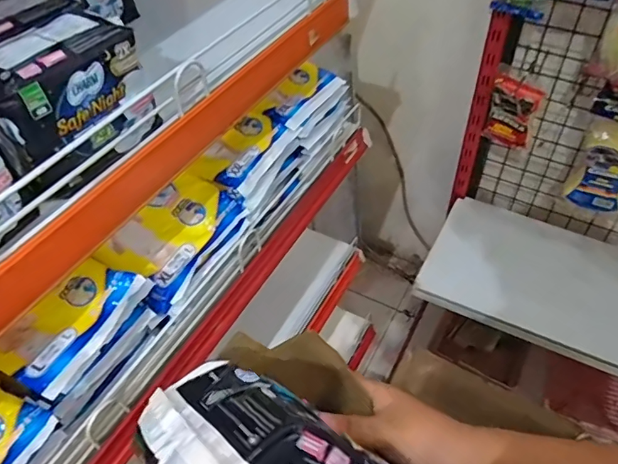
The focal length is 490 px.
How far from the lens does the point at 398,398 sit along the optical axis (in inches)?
14.55

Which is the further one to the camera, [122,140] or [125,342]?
[125,342]

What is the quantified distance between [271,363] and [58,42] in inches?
10.97

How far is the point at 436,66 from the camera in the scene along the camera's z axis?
1200 millimetres

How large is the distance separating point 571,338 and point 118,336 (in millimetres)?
1014

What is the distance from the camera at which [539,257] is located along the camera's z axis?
3.816ft

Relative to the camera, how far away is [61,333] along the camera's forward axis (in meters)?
0.431

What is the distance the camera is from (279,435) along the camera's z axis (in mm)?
256

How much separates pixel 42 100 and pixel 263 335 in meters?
0.954

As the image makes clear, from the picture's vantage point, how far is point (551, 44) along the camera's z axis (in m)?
1.019

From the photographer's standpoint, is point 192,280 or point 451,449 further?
point 192,280

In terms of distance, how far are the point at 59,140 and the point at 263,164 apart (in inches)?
10.49

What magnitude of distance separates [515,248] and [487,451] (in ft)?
2.998

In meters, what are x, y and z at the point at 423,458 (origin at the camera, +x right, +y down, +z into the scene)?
(0.086, 0.170, 0.350)

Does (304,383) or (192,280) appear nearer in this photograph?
(304,383)

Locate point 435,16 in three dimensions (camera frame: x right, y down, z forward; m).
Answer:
(0.285, -0.480, 1.095)

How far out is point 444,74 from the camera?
120.3 centimetres

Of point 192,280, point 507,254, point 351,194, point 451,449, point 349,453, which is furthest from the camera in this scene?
point 351,194

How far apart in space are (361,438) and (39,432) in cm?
25.4

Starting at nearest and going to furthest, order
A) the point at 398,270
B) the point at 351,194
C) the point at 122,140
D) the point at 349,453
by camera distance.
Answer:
the point at 349,453, the point at 122,140, the point at 351,194, the point at 398,270

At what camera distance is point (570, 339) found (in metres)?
1.080

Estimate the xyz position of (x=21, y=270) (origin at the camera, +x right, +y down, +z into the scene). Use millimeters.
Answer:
(-206, 28, 365)

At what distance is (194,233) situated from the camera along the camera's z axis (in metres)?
0.538
